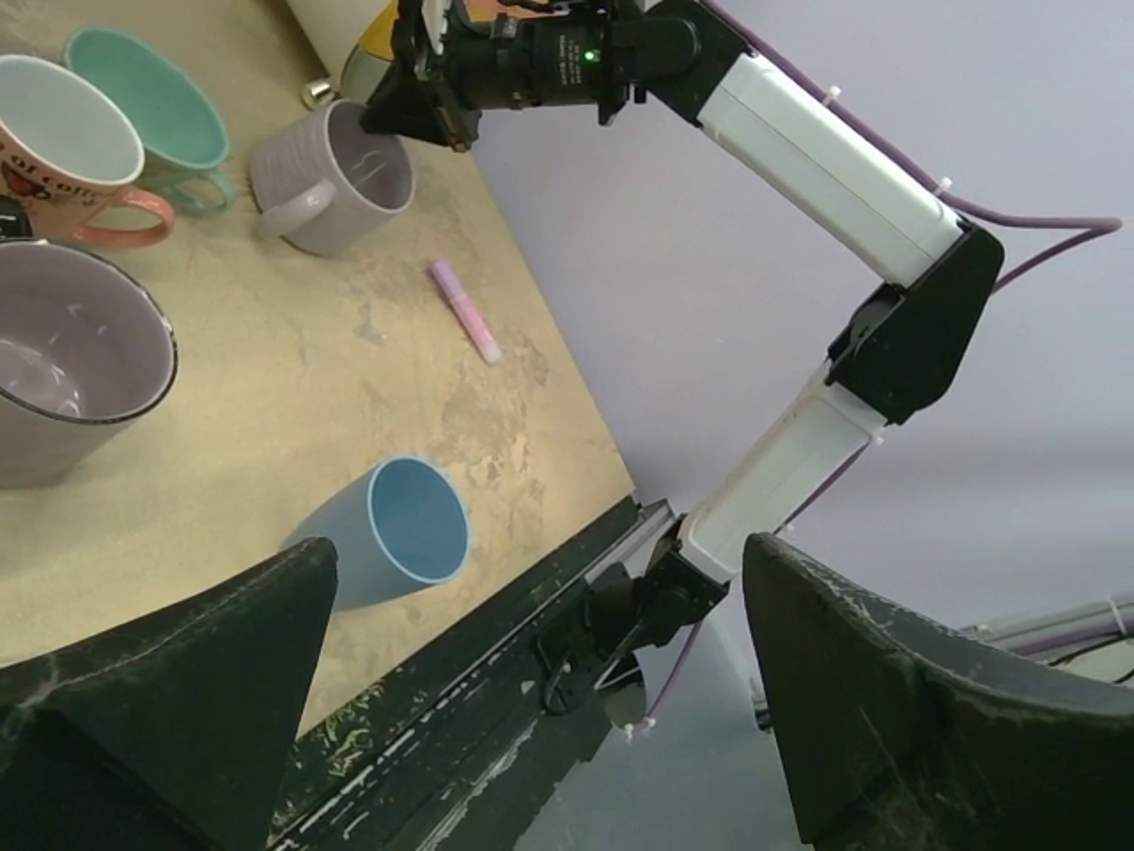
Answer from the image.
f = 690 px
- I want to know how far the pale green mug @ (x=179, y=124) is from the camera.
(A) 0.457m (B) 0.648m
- A
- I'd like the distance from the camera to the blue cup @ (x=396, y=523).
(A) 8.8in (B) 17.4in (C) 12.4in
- B
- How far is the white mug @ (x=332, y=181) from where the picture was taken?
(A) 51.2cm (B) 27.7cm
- A
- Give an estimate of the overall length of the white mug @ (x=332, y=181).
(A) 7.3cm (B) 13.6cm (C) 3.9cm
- B
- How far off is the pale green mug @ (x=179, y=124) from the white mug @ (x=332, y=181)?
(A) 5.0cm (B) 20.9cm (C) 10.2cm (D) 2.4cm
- C
